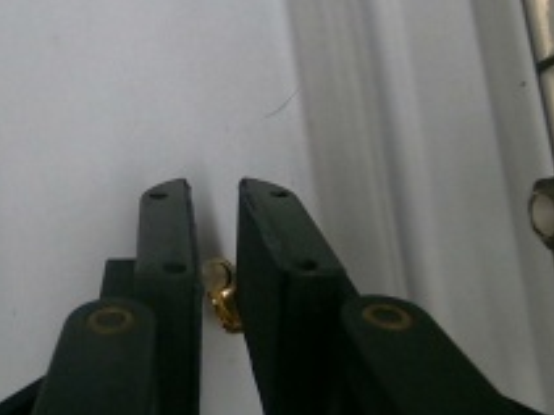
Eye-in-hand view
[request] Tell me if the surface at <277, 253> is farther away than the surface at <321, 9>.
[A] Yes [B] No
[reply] [B]
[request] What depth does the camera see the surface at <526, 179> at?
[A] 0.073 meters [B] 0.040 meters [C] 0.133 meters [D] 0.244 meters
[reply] [C]
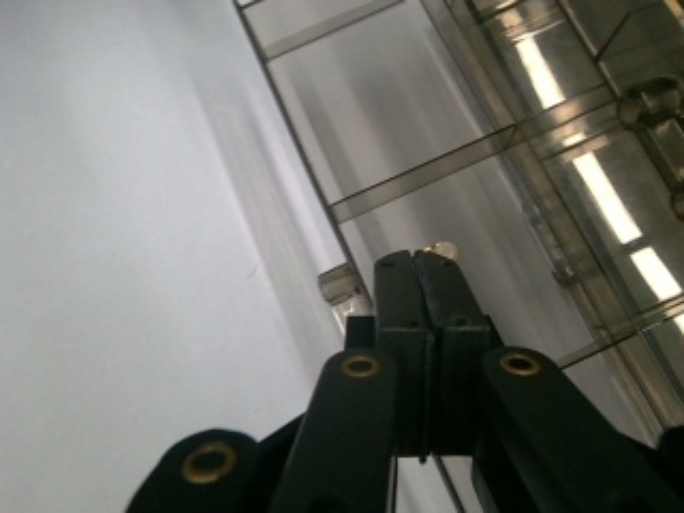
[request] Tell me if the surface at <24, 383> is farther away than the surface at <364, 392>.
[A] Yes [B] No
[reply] [A]
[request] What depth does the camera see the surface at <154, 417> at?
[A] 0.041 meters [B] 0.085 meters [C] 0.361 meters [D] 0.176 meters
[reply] [D]
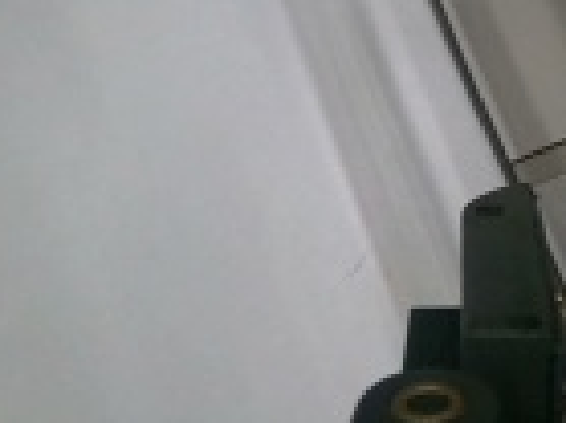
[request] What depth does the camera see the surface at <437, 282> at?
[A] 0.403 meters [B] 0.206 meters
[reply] [B]
